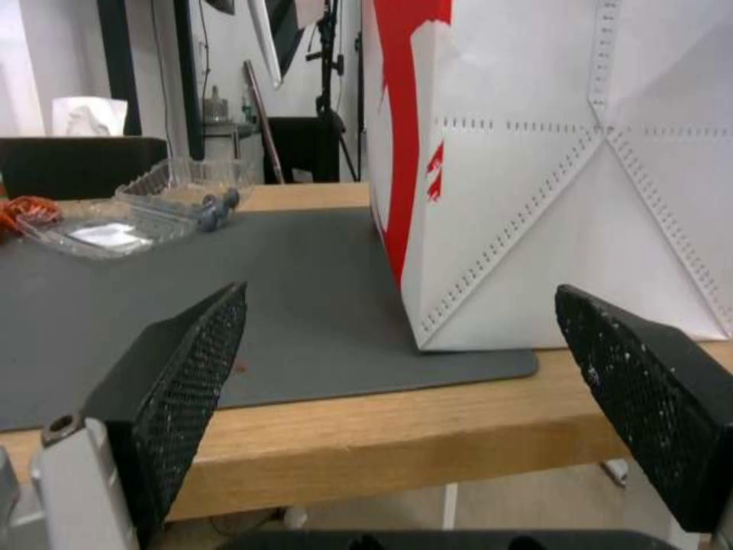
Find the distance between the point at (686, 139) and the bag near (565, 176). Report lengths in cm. 6.2
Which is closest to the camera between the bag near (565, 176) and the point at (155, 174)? bag near (565, 176)
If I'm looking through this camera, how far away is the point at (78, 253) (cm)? 39.1
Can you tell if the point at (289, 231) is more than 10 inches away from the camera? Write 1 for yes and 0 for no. 1
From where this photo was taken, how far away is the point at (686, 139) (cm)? 18.2
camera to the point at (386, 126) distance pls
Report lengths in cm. 25.8
